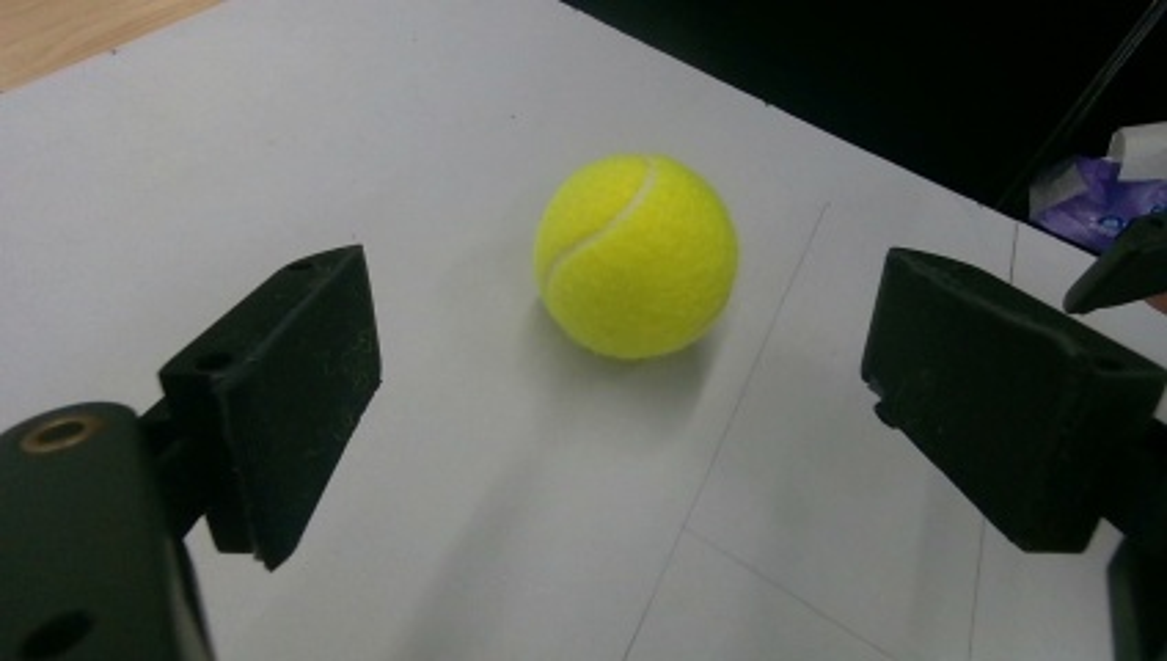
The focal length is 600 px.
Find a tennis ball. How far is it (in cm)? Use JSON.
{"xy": [637, 240], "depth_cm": 16.8}
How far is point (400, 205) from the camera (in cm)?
23.9
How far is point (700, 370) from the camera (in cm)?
22.2
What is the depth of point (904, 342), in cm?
7.9
